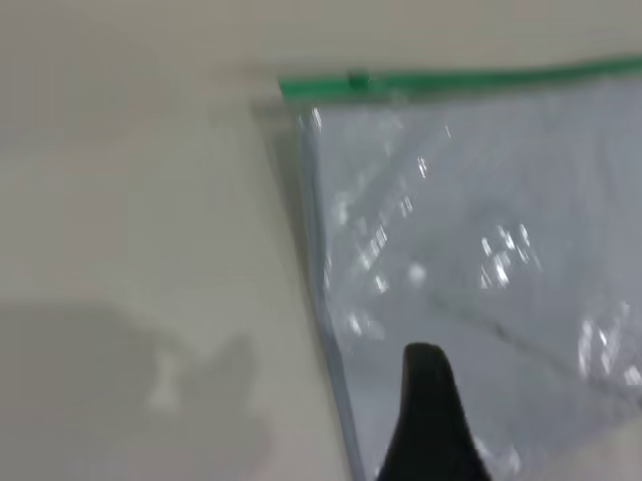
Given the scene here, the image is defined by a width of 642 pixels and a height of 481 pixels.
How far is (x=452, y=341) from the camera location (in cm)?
35.5

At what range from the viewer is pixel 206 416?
300mm

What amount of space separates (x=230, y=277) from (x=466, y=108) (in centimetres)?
18.5

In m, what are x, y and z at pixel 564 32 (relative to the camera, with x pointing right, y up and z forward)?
(0.164, 0.150, 0.430)

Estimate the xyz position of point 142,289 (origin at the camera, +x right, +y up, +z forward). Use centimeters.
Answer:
(-8.9, -2.0, 29.8)

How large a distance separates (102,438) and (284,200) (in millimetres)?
147

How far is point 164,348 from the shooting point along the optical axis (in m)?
0.30

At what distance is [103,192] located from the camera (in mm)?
299

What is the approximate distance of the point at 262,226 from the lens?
32.8 centimetres

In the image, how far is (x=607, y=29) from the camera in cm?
44.4

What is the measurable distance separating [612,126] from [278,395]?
11.38 inches

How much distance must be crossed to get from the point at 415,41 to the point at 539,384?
22.2cm

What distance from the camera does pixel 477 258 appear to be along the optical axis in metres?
0.37

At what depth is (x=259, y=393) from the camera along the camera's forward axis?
31.2 cm

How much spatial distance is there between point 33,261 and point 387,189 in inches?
7.27

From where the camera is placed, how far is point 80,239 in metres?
0.29

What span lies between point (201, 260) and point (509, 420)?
0.661ft

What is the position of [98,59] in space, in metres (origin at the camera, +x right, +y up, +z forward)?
(-0.114, 0.094, 0.308)

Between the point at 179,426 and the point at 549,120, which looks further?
the point at 549,120
